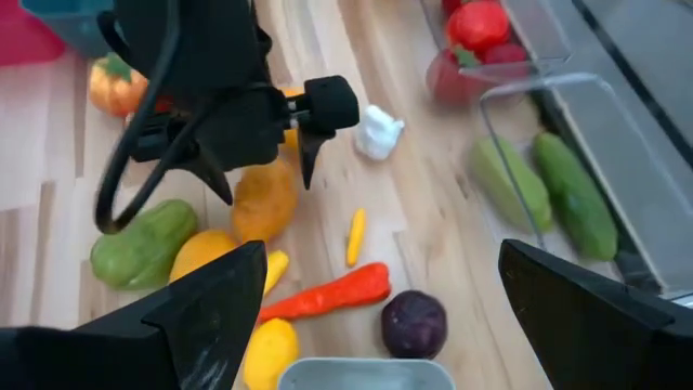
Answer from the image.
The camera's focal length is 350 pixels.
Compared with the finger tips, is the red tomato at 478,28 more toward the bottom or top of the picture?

Top

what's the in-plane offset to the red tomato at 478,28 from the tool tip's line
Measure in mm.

Right by 155 mm, up by 101 mm

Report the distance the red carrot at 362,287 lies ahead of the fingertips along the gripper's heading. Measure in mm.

About 193 mm

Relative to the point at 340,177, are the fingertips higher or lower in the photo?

Lower

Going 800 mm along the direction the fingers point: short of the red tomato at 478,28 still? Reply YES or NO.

NO

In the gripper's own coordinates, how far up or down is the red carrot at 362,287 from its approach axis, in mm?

Down by 146 mm

